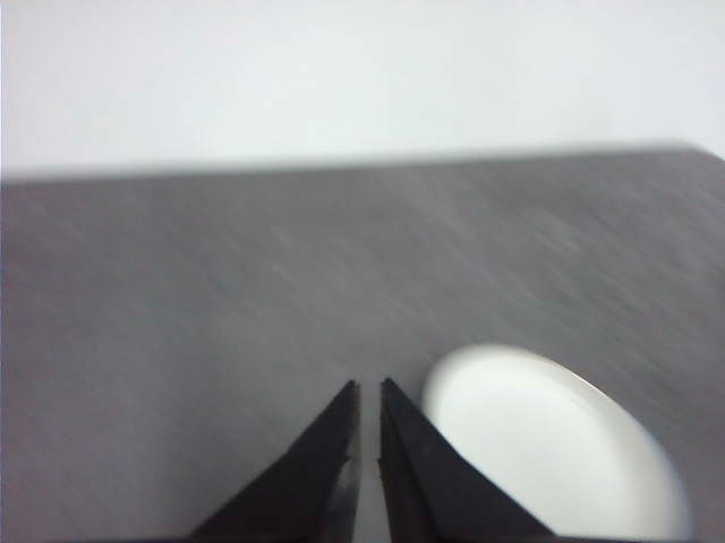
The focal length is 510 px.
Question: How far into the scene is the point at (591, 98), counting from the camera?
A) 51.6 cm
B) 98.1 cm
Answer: B) 98.1 cm

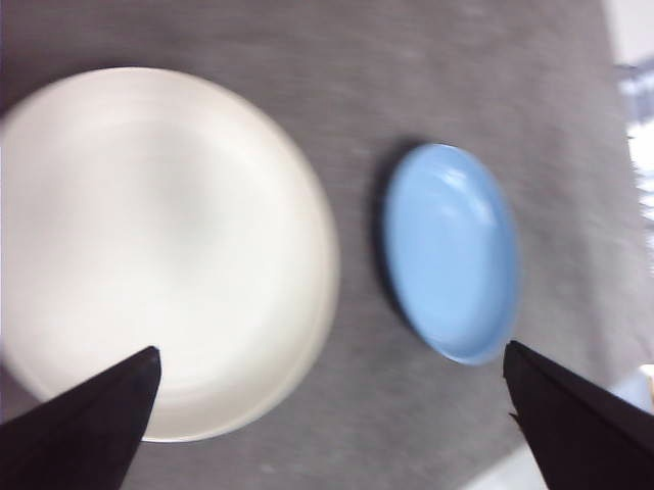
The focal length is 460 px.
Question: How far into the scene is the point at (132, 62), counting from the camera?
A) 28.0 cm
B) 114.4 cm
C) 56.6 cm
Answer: A) 28.0 cm

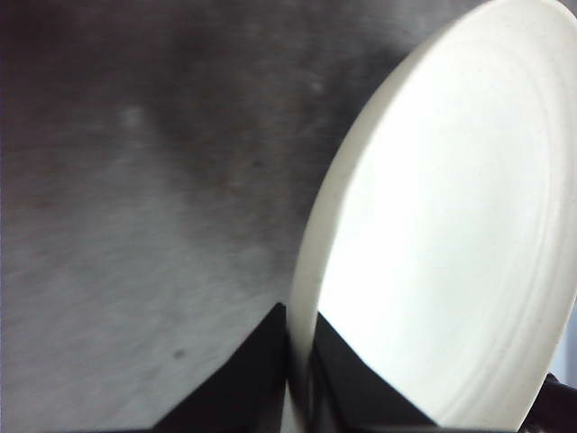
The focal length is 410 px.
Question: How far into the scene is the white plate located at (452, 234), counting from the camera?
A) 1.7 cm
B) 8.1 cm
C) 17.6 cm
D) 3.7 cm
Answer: C) 17.6 cm

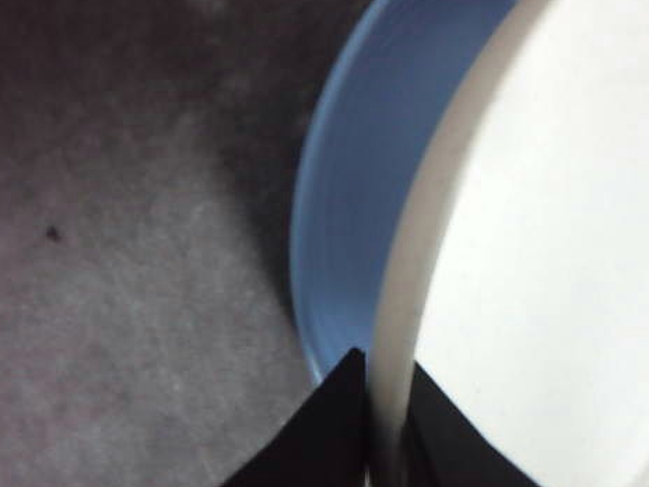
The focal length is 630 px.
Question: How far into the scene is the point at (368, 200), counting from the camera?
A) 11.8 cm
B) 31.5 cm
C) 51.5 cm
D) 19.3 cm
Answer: D) 19.3 cm

